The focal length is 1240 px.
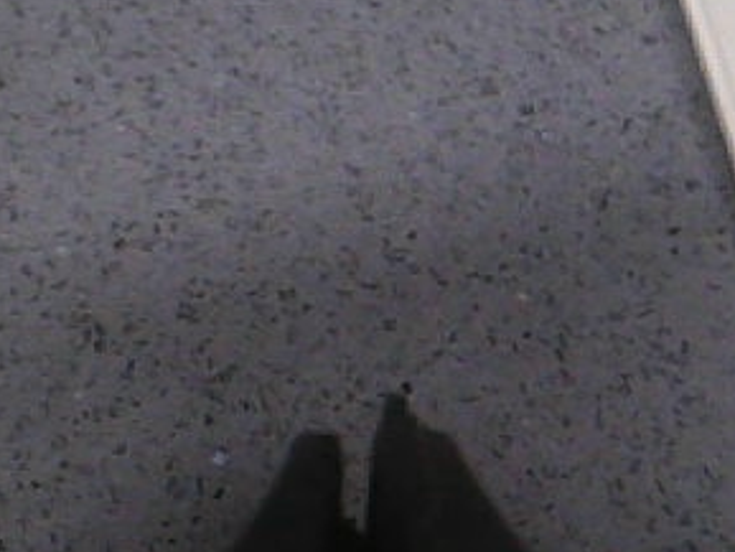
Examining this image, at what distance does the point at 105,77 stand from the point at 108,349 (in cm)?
6.2

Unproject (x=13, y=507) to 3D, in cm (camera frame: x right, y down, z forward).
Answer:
(-7.0, 4.6, 25.1)

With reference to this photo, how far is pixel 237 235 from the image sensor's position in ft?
0.870

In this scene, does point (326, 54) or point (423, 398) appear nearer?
point (423, 398)

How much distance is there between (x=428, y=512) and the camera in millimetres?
100

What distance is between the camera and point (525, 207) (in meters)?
0.264

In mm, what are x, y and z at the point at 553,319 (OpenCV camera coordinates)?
(38, 9, 258)

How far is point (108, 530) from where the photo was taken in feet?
0.818

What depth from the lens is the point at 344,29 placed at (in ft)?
0.909

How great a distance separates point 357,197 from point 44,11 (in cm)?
8.4

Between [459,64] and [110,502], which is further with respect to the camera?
[459,64]

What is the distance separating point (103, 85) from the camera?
0.276m

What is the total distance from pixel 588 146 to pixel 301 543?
18.5 cm

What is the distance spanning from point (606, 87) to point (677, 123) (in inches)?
0.67

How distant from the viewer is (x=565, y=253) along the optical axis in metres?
0.261

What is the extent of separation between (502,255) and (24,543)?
11.2cm

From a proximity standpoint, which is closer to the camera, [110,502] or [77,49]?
[110,502]

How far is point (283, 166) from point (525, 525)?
9.1 centimetres

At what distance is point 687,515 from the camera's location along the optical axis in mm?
247

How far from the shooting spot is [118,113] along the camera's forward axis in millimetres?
274

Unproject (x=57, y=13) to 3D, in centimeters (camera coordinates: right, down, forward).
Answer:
(-7.0, -5.9, 28.0)
